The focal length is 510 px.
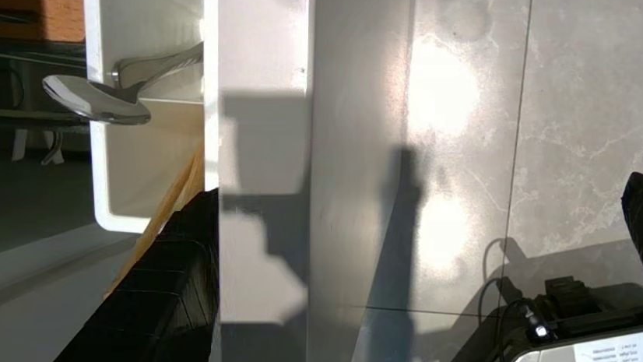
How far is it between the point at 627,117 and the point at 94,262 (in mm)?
752

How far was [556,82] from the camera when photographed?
2.496ft

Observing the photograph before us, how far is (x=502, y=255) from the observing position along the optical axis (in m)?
0.822

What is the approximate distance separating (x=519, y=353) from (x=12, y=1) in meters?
0.626

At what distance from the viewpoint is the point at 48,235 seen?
1.117 ft

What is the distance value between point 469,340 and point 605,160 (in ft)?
1.277

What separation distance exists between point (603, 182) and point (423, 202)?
29.1cm

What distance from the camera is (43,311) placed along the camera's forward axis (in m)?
0.310

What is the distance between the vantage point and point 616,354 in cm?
59.3

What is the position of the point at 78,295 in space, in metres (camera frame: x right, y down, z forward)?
(-0.154, 0.074, 0.340)

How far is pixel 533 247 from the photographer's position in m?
0.808

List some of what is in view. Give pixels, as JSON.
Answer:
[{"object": "white utensil cup", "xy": [147, 173]}, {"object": "silver spoon", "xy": [98, 98]}]

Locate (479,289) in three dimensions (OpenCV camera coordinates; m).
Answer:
(0.275, 0.190, 0.850)

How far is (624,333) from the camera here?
1.943ft

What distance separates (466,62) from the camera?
0.784 m
